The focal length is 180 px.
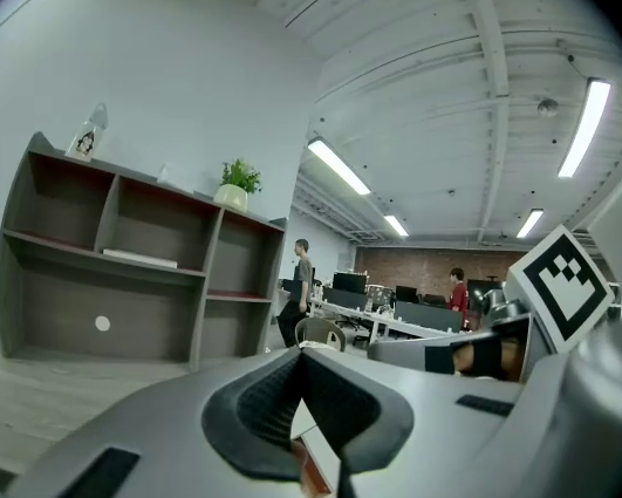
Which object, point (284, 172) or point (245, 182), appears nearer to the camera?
point (245, 182)

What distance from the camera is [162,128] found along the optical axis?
418 mm

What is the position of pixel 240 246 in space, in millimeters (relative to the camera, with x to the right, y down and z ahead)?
(-271, -12, 650)

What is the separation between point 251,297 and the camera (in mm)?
585

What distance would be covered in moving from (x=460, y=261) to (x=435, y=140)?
3.45 metres

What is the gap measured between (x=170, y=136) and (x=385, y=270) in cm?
528.2

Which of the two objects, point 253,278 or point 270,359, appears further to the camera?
point 253,278

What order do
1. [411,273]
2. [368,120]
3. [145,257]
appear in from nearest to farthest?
[145,257], [368,120], [411,273]

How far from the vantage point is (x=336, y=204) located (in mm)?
3568

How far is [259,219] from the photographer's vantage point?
0.58 meters

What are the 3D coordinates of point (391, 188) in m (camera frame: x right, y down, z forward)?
(1.375, -1.045, 2.844)

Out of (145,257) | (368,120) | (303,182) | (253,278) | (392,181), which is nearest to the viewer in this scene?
(145,257)

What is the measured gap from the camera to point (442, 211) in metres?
3.10

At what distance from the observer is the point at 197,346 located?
413 millimetres

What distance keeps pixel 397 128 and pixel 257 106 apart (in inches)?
66.35

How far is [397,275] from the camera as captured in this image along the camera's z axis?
4664mm

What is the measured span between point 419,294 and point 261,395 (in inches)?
201.98

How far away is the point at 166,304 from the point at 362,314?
2272 mm

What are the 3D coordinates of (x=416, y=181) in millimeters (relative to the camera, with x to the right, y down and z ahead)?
(1639, -1071, 2497)

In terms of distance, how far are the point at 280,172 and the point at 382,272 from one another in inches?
190.02

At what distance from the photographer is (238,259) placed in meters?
0.64

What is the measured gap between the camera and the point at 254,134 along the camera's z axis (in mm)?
688

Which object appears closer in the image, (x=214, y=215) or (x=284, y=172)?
(x=214, y=215)
